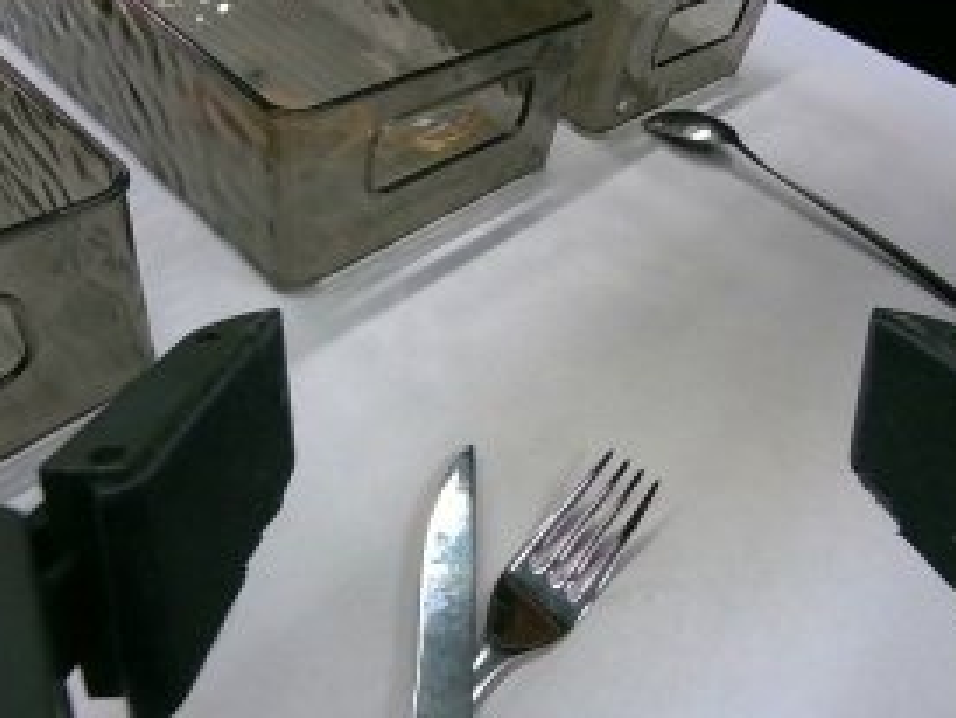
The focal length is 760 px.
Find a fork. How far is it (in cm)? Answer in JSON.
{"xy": [558, 572], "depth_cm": 21.6}
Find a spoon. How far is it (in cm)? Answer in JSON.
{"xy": [691, 131], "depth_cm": 39.6}
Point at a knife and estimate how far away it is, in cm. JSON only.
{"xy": [446, 600], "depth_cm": 20.3}
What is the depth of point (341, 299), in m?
0.276
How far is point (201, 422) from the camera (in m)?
0.074
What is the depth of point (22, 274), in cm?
17.7
